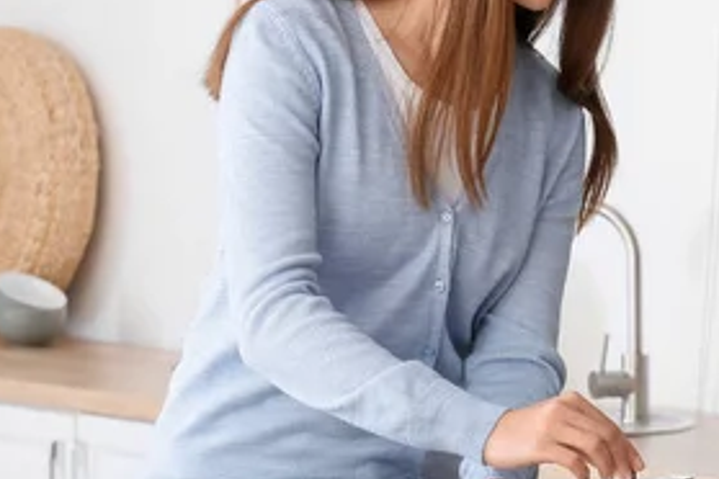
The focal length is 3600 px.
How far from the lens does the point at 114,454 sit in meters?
5.83

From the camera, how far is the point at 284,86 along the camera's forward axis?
316cm

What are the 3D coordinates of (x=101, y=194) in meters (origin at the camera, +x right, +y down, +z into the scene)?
(-0.51, -0.09, 7.18)

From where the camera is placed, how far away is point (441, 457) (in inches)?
132

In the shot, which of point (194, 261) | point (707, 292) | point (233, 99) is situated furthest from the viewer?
point (194, 261)

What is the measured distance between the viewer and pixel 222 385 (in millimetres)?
3290

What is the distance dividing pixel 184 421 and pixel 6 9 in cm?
425

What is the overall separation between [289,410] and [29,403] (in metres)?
2.82

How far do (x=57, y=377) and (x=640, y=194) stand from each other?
108 cm

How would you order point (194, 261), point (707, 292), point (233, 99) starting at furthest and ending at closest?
point (194, 261), point (707, 292), point (233, 99)

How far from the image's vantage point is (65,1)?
7.30 metres

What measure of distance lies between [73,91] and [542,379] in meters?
3.84

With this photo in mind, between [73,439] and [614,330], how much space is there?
0.91 m

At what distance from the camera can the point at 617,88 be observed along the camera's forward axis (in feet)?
18.9

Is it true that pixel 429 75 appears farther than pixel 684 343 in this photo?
No

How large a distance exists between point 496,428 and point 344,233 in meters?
0.36

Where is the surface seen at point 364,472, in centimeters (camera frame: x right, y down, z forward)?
(0, 21, 327)

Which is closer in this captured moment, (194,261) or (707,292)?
(707,292)

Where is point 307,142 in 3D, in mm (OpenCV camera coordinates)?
(-45, -85, 3170)

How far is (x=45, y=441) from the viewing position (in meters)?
6.00

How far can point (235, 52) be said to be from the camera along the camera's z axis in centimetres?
322

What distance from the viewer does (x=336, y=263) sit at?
3.24 meters

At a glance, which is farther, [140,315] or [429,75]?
[140,315]
